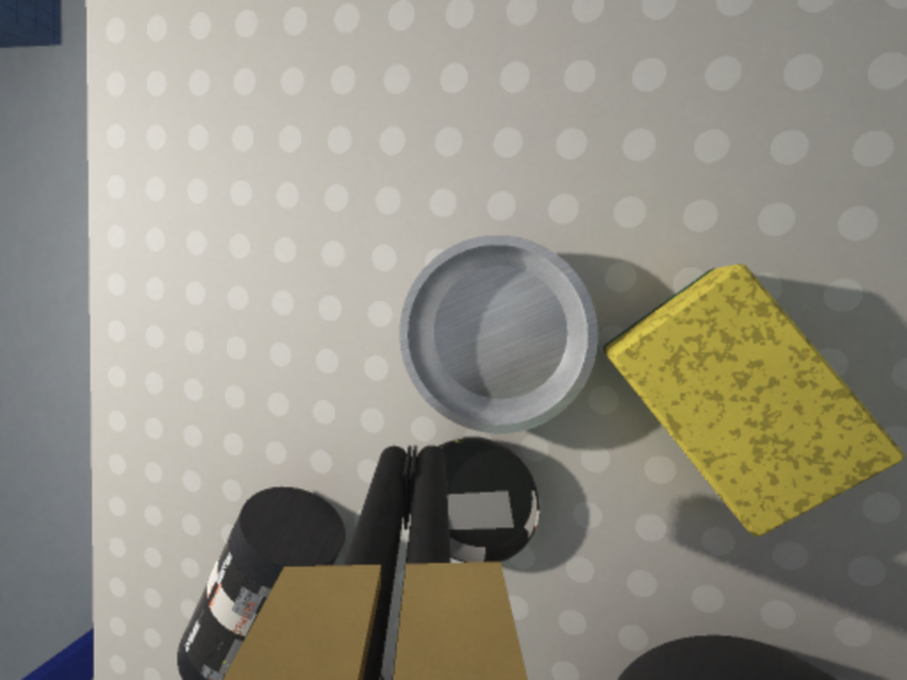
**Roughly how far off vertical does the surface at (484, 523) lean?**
around 90°

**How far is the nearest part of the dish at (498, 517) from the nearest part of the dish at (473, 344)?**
around 0.9 cm

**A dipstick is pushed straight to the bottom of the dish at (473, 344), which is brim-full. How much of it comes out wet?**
around 1.8 cm

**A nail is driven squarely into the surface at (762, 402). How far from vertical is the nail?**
around 0°

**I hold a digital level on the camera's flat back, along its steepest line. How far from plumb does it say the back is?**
around 76°

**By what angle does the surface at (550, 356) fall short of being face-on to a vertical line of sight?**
around 1°

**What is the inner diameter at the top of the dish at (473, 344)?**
around 8.5 cm

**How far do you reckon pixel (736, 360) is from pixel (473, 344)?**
around 11.5 cm

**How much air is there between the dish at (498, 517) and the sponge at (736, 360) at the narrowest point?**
around 6.6 cm

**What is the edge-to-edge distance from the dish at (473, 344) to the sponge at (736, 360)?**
around 0.5 cm

